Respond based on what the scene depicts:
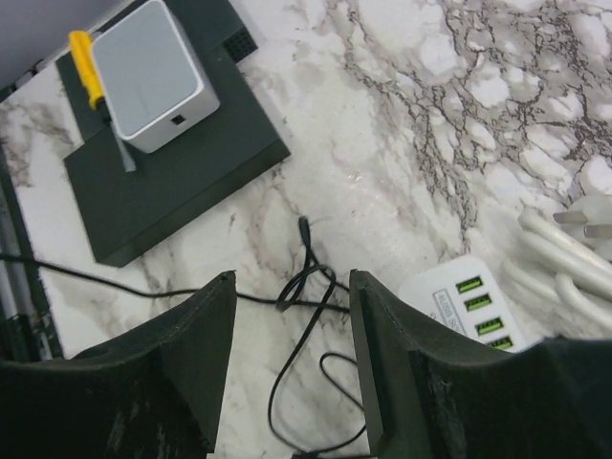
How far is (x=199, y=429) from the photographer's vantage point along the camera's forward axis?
9.8 cm

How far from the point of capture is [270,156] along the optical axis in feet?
0.85

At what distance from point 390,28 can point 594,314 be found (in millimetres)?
225

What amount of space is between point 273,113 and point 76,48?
0.17 meters

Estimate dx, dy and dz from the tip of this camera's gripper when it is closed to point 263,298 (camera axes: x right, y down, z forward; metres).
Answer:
(-0.024, 0.025, 0.101)

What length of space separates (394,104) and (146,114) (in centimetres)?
17.0

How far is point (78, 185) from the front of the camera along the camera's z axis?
0.937 ft

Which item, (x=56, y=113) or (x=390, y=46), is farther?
(x=56, y=113)

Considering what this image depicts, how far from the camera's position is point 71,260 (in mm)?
304

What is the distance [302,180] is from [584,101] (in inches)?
7.10

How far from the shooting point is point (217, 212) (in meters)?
0.28

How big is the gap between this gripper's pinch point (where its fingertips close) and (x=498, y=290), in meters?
0.11

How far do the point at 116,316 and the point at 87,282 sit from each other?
41 mm

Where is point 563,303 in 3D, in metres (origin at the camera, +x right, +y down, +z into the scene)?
(0.118, 0.033, 0.172)

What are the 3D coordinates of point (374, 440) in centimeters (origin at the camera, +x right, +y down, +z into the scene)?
(1.8, 5.6, 10.0)

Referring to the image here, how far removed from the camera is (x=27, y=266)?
12.60 inches

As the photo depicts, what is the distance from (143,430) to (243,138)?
0.21m

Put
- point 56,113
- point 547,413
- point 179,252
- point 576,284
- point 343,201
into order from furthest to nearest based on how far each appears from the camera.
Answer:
point 56,113 > point 179,252 > point 343,201 > point 576,284 > point 547,413

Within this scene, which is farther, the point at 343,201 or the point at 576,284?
the point at 343,201

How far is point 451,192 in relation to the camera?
232 millimetres

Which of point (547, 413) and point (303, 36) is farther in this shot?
point (303, 36)

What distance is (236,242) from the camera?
266 millimetres

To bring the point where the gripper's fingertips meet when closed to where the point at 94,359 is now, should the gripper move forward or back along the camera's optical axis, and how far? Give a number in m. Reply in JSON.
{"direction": "back", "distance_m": 0.081}

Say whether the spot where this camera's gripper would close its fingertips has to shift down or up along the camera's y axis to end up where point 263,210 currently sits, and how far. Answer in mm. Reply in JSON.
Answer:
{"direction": "up", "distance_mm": 35}

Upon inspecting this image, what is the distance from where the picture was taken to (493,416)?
42 millimetres

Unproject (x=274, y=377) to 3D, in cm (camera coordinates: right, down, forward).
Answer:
(-2.1, 9.1, 23.6)

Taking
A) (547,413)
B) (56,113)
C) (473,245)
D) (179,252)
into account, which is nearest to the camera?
(547,413)
